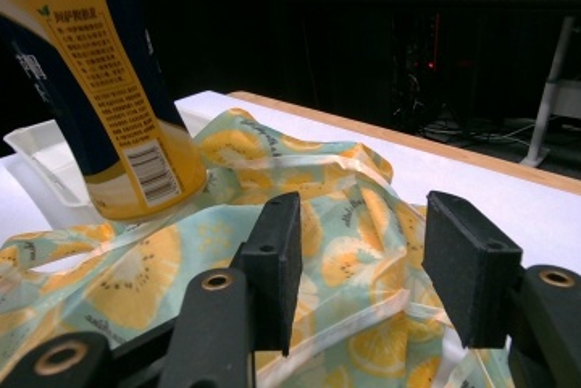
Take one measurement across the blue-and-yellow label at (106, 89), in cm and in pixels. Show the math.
Real size ≈ 4.9 cm
Opposite edges: (56, 119), (155, 62)
Size in pixels = √((155 − 56)² + (119 − 62)²) = 114 px
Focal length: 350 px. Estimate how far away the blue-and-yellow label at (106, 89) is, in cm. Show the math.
Depth = focal length × real size / size in pixels = 350 × 4.9 / 114 = 15.0 cm
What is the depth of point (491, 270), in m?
0.071
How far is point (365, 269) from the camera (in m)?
0.175
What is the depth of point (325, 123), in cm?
54.6
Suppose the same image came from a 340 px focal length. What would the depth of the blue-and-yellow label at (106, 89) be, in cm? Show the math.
Depth = focal length × real size / size in pixels = 340 × 4.9 / 114 = 14.6 cm
